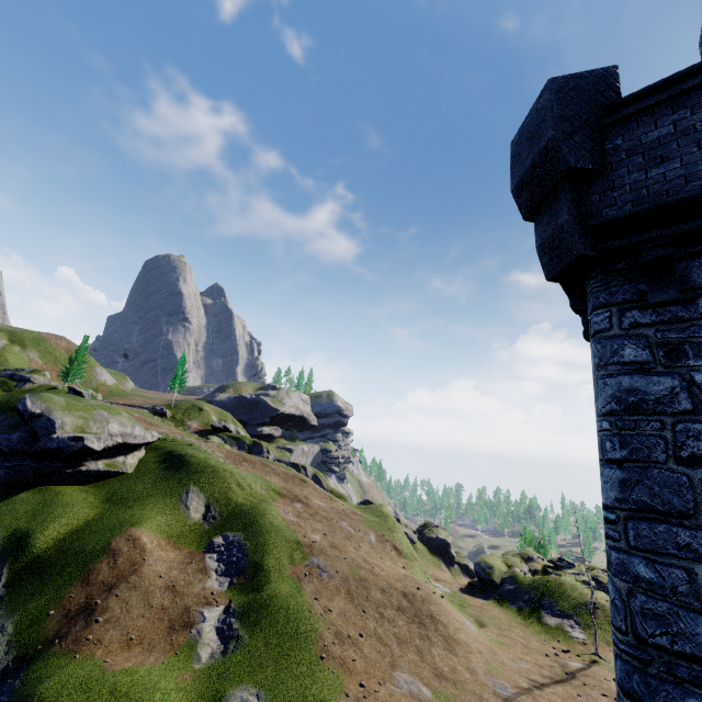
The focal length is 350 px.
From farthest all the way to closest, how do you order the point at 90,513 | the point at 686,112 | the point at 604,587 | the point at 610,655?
the point at 604,587 > the point at 90,513 > the point at 610,655 > the point at 686,112

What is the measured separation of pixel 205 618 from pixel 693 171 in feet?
89.6

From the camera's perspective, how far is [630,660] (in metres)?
4.20

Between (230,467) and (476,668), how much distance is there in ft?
87.0

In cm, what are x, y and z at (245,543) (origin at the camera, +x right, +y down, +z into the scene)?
(-816, 1484, 2706)

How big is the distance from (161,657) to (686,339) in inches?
972

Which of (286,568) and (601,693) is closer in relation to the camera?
(601,693)

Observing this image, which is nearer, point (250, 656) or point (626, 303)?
point (626, 303)

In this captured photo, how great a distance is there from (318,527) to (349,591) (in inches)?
333

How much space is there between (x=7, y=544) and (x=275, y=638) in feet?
63.0

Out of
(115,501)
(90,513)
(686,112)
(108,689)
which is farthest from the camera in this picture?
(115,501)

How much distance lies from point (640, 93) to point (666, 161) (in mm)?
1393

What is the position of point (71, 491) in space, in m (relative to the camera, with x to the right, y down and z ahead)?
(-23.08, 11.65, 29.02)

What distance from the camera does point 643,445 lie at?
4.58 metres

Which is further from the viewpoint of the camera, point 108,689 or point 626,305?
point 108,689

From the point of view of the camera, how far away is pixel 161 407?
195 ft

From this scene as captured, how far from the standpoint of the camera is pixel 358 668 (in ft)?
58.2

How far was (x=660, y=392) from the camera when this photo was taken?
181 inches

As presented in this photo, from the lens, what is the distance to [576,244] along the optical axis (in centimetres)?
529

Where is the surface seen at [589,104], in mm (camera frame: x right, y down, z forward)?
(3860, -3985, 5680)

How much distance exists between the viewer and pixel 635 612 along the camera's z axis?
425 centimetres

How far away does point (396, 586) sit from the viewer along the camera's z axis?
24.7 metres

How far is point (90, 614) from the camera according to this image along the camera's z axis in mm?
19406
